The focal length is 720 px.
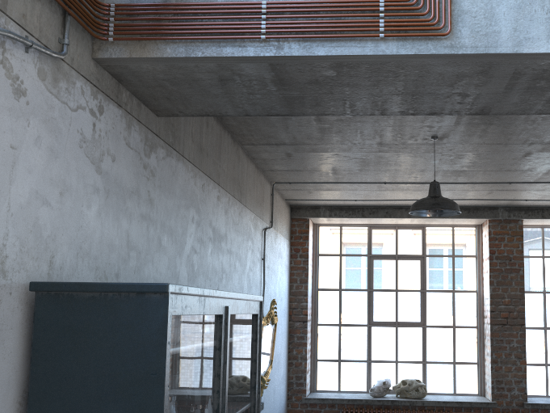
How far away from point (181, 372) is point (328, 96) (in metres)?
1.81

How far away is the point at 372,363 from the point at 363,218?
2513 mm

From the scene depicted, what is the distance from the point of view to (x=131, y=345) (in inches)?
112

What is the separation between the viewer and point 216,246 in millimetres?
6380

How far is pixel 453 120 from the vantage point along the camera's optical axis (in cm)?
629

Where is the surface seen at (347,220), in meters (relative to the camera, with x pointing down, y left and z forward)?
(0.23, -1.21, 11.90)

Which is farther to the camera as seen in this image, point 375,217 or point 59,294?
point 375,217

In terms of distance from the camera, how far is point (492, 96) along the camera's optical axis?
13.2 ft

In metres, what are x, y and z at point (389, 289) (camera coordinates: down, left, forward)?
(1.43, -1.97, 12.20)

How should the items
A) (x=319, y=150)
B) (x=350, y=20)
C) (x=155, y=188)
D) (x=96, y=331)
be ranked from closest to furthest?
1. (x=96, y=331)
2. (x=350, y=20)
3. (x=155, y=188)
4. (x=319, y=150)

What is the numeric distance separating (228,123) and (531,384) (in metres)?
7.82

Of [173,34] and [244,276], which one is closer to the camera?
[173,34]

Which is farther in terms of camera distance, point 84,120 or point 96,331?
point 84,120

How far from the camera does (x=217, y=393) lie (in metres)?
3.85

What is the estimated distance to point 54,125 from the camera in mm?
3234

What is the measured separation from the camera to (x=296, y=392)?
450 inches

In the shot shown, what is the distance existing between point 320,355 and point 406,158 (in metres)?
5.36

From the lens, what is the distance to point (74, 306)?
2909 millimetres

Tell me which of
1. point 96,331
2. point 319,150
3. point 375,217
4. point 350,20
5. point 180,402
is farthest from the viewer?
point 375,217

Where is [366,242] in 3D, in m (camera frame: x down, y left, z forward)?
(0.62, -1.59, 12.40)

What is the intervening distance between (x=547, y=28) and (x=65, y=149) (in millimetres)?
2323

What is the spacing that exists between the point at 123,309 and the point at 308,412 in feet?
29.6

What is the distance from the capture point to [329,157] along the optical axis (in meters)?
7.98
